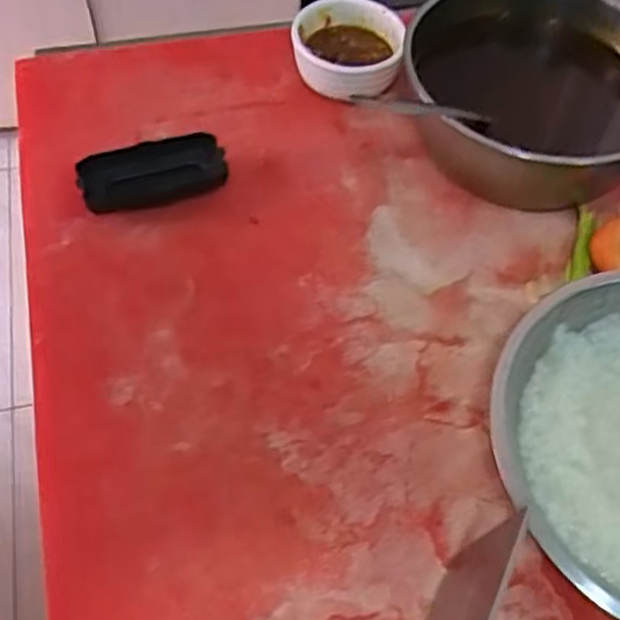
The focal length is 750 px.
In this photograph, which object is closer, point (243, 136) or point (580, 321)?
point (580, 321)

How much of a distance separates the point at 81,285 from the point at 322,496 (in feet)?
0.77

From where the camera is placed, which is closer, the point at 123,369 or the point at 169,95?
the point at 123,369

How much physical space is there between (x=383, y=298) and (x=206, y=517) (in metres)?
0.20

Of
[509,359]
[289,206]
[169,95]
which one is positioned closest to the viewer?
[509,359]

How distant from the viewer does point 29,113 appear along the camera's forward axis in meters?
0.67

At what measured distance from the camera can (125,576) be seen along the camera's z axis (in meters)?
0.45

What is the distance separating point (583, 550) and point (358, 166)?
0.35 metres

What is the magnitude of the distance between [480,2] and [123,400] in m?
0.44

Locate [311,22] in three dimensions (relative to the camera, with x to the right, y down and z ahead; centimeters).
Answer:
(0.1, -25.6, 66.0)

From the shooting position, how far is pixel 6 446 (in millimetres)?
1297

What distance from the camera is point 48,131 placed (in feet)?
2.06

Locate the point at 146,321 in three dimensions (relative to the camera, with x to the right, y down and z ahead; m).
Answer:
(-0.114, 0.008, 0.534)

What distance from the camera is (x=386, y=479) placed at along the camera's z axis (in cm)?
47.8

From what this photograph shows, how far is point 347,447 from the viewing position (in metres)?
0.49

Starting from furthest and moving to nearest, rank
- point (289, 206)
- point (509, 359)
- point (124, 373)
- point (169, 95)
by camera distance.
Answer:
1. point (169, 95)
2. point (289, 206)
3. point (124, 373)
4. point (509, 359)

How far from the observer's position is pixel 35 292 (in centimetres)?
54.9

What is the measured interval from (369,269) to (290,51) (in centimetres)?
22.2

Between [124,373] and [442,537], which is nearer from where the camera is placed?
[442,537]

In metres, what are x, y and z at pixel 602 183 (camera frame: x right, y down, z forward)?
(0.243, -0.105, 0.607)

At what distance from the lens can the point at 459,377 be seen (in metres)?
0.52

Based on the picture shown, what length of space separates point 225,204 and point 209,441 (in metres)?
0.20

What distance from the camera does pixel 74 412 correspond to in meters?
0.50
